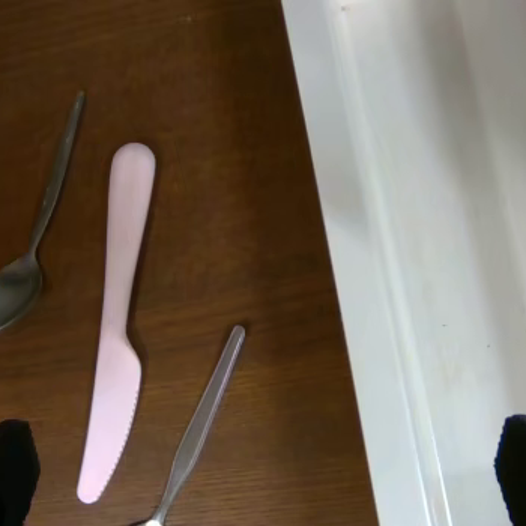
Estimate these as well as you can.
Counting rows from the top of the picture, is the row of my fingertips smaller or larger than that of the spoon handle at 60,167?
Larger.
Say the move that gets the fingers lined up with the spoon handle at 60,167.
11.1 cm left, then 0.9 cm up.
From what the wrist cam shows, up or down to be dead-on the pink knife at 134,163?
Up.
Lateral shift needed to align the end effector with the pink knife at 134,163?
6.9 cm left.
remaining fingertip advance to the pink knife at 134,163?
17.3 cm.
